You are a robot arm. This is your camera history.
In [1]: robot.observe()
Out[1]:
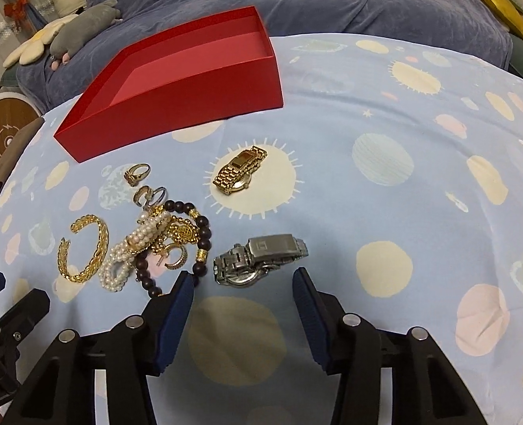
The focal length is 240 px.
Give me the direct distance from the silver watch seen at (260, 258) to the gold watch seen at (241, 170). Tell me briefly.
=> Roughly 7 centimeters in a straight line.
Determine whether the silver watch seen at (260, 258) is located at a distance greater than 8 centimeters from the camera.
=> Yep.
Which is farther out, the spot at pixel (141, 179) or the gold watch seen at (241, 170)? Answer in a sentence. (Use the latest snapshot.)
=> The spot at pixel (141, 179) lies farther out.
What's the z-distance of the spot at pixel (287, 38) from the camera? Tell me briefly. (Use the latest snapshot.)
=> 28 centimeters from the camera.
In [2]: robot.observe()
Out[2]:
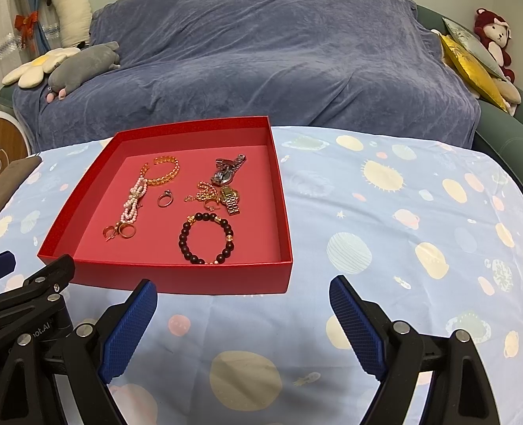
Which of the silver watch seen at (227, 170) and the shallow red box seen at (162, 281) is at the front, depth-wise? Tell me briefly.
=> The shallow red box, I think.
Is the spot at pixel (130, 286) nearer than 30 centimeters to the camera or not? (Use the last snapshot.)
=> Yep.
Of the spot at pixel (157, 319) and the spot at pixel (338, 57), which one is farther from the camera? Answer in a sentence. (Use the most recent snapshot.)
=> The spot at pixel (338, 57) is further.
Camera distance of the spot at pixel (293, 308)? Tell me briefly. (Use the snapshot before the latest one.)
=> Roughly 12 centimeters.
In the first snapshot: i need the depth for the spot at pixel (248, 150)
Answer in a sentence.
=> The camera is 17 centimeters from the spot at pixel (248, 150).
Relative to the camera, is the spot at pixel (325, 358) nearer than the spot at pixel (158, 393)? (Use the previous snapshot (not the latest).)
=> Yep.
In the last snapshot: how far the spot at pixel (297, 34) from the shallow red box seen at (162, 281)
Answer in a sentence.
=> The distance is about 118 centimeters.
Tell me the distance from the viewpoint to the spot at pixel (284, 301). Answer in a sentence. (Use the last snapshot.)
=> The camera is 19 centimeters from the spot at pixel (284, 301).
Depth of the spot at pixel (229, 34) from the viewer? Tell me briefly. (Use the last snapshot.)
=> Estimated at 91 centimeters.
